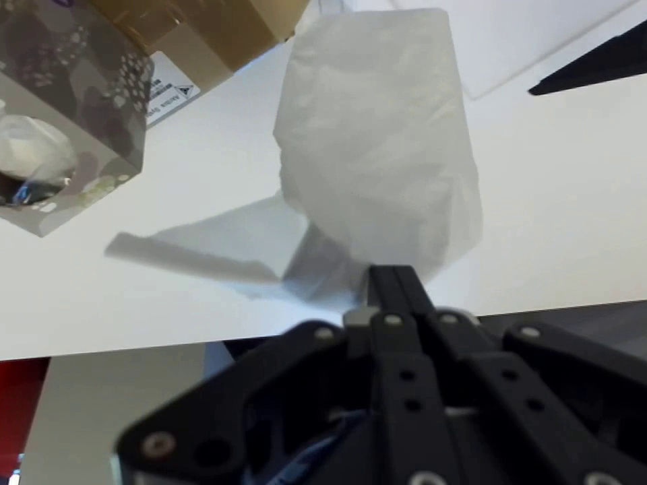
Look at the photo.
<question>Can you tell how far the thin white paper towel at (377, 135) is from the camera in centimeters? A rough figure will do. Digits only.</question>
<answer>18</answer>
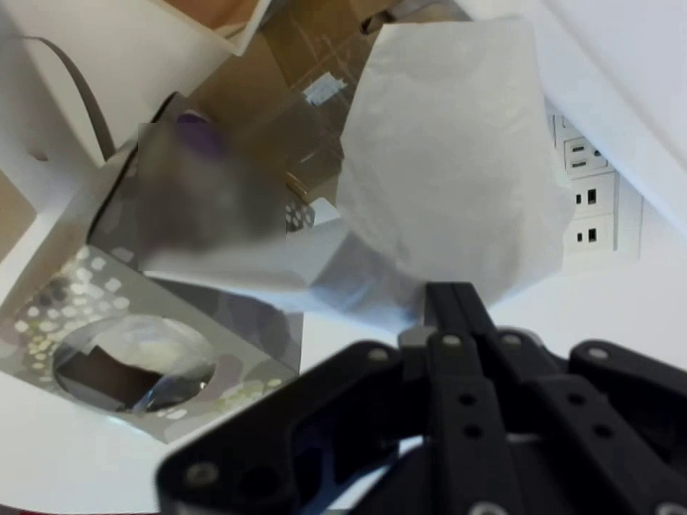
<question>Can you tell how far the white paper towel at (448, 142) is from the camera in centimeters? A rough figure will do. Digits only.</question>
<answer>18</answer>
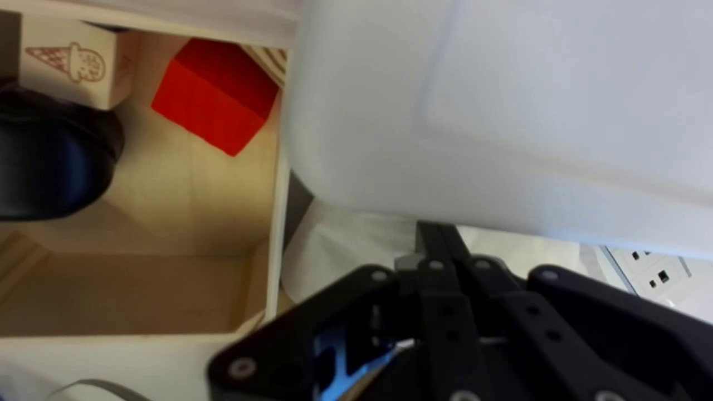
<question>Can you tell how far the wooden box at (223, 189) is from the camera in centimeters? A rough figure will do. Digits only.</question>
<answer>20</answer>
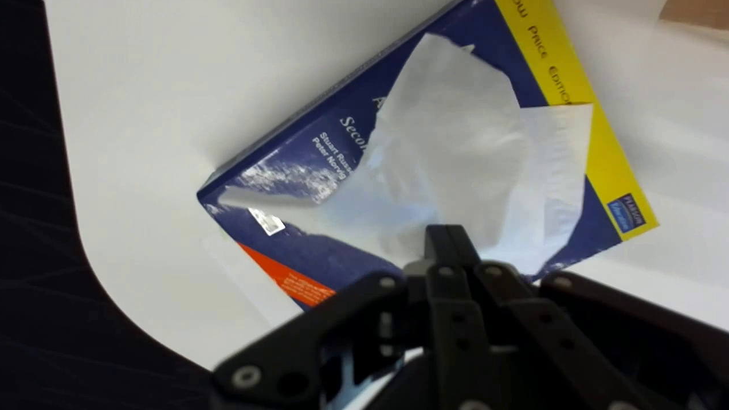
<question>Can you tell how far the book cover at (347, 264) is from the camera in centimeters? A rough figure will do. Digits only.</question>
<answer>29</answer>
